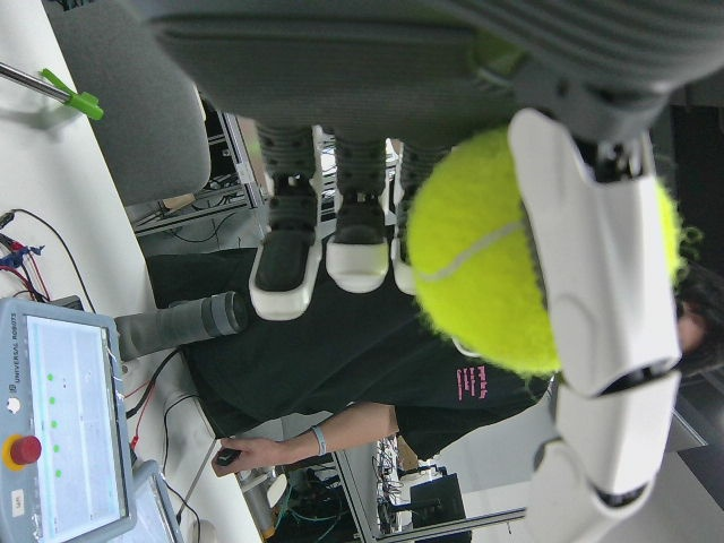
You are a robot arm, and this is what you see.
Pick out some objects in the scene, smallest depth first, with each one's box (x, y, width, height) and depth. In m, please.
1. metal rod with green clamp: [0, 62, 104, 58]; 0.925 m
2. gray office chair: [50, 0, 160, 206]; 1.175 m

